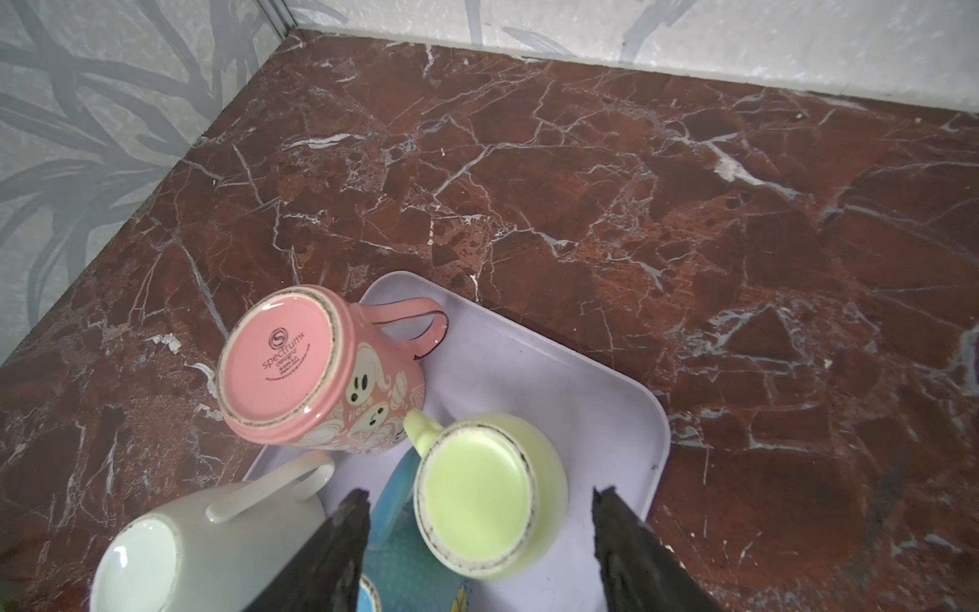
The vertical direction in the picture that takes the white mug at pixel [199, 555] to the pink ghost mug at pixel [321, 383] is up.
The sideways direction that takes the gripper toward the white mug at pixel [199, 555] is left.
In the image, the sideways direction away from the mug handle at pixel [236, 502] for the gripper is right.
